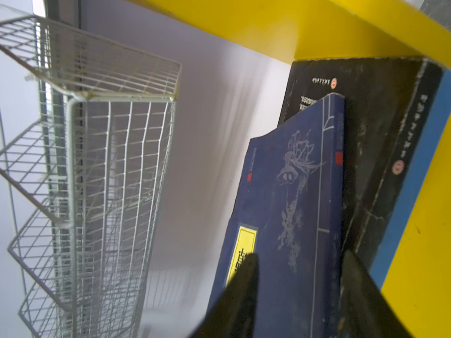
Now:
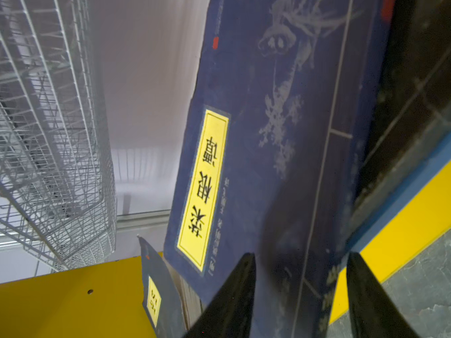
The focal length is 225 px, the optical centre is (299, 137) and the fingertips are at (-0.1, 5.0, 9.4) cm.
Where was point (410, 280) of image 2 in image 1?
out of view
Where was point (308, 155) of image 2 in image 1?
[308, 248]
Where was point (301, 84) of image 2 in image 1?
[302, 202]
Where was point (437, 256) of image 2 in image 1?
out of view
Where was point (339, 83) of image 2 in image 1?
[317, 199]
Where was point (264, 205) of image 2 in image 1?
[281, 299]
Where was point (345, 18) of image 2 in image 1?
[319, 164]
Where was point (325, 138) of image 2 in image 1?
[316, 235]
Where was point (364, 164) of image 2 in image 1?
[342, 251]
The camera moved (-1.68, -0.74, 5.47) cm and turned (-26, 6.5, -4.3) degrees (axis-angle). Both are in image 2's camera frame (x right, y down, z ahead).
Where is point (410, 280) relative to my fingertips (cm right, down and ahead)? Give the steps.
Match in image 1: out of view, so can't triangulate
Depth ~ 21.6 cm
Right of the camera ~ 10.6 cm
Down from the camera ~ 13.0 cm
Offset = (right, down, depth) - fingertips = (10.6, 13.0, 21.6) - (-0.1, 5.0, 9.4) = (10.7, 8.0, 12.2) cm
Between the fingers? no
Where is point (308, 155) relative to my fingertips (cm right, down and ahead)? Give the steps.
Match in image 1: (308, 248)
Lens distortion: small
Corrected for the turn = (308, 248) rotated by (26, -6.5, 4.3) degrees = (279, 138)
Disparity in x = 279 - 308 = -29 px
Pixels from centre = 279 - 299 = -20 px
Depth = (focal length * move right - pixels from centre * move ahead) / disparity = (225 * (-1.68) - (-20) * 5.47) / (-29) = (-378 - (-109.4)) / (-29) = -268.6 / (-29) = 9.3 cm
Right of the camera = (x - centre x) * depth / focal length = (308 - 299) * 9.3 / 225 = 0.4 cm
Down from the camera = (y - centre y) * depth / focal length = (155 - 137) * 9.3 / 225 = 0.7 cm
Offset = (right, down, depth) - fingertips = (0.4, 0.7, 9.3) - (-0.1, 5.0, 9.4) = (0.5, -4.3, -0.1) cm
Between the fingers? no
